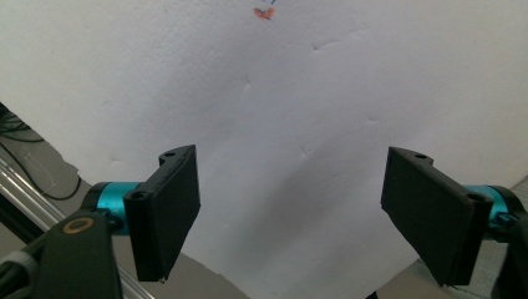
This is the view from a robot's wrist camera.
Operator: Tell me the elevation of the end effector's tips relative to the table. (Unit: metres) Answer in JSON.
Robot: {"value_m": 0.027}
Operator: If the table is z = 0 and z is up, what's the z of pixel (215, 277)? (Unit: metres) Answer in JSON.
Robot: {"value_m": 0.000}
